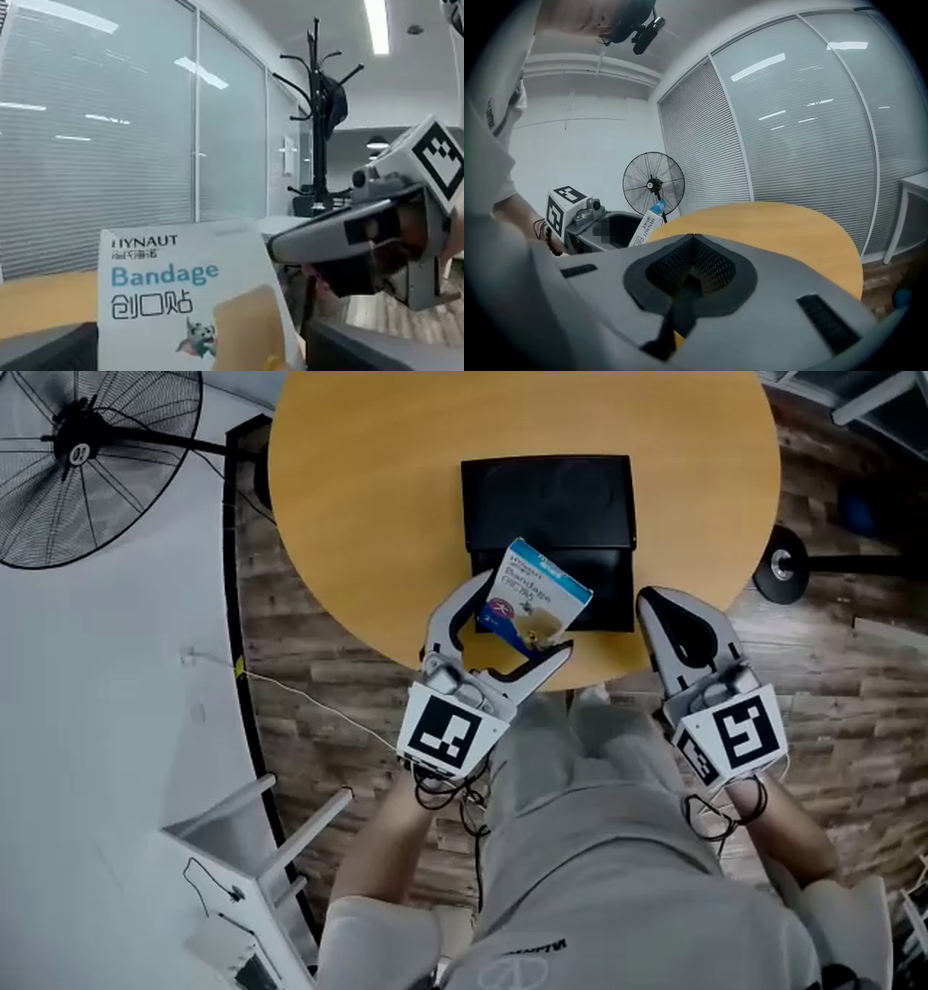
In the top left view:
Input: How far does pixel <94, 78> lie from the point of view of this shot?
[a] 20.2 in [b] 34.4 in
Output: b
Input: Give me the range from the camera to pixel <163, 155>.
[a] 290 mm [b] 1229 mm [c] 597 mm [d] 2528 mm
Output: b
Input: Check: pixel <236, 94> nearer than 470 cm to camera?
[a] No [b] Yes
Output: b
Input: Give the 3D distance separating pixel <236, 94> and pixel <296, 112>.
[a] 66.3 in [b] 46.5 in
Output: a
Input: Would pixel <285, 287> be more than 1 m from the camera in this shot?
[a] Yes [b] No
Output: a
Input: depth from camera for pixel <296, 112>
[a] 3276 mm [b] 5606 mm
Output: a
